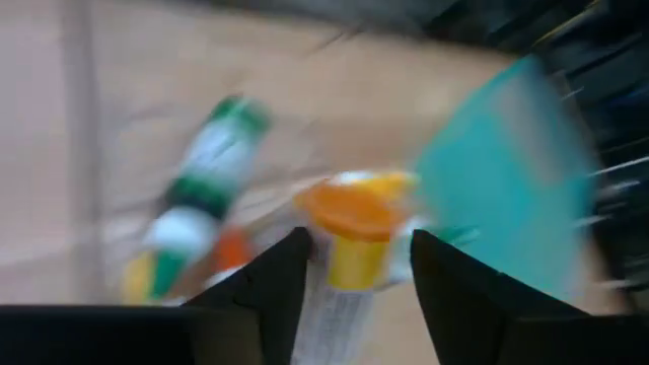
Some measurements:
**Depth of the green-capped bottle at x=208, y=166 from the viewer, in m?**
0.170

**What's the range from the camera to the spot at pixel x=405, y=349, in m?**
0.258

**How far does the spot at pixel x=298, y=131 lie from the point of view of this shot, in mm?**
261

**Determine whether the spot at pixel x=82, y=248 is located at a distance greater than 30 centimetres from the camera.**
nope

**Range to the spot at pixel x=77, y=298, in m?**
0.156

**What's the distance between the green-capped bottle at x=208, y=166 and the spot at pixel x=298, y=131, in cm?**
10.4

